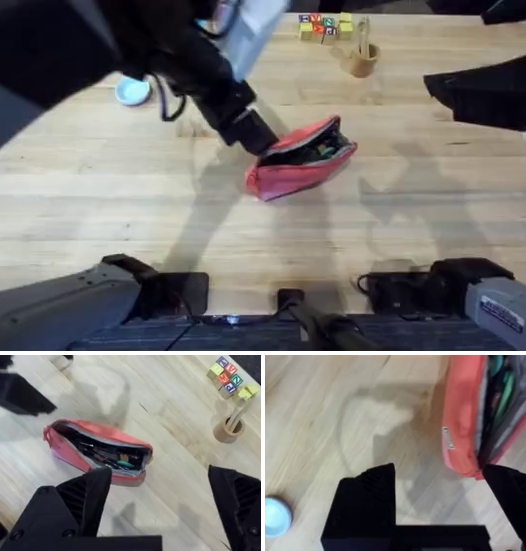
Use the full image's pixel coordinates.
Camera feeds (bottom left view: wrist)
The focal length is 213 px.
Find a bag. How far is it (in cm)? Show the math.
Location: (63, 439)
Endpoints: (44, 427), (145, 468)
Apparent span = √((145 - 44)² + (468 - 427)²) = 109 px
Physical span ≈ 22.1 cm
Distance = focal length · physical span / apparent span = 213 · 22.1 / 109 = 43.2 cm
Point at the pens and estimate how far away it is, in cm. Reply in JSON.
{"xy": [95, 451], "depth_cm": 47.8}
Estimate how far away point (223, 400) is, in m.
0.602
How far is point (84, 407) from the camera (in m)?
0.529
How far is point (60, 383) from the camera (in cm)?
53.3
